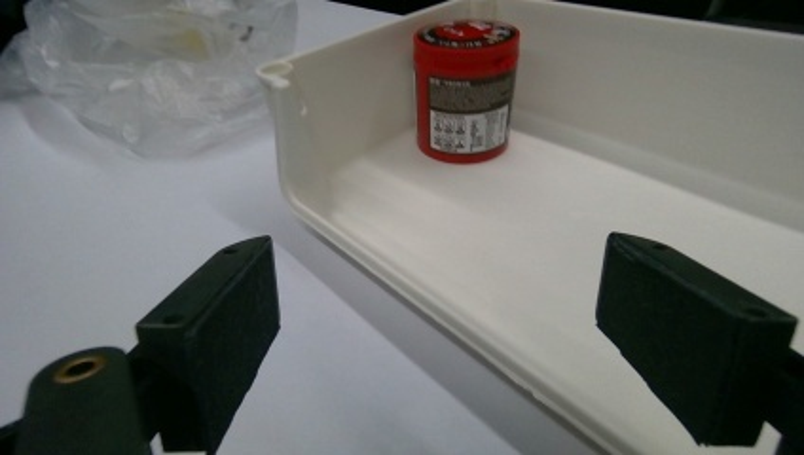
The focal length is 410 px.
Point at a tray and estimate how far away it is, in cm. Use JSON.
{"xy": [655, 154], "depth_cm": 26.5}
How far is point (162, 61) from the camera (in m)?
0.32
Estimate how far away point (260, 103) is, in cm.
35.2
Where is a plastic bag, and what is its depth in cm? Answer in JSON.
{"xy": [143, 61], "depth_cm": 32.5}
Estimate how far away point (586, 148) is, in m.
0.28
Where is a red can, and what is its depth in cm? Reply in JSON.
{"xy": [465, 50], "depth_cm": 23.2}
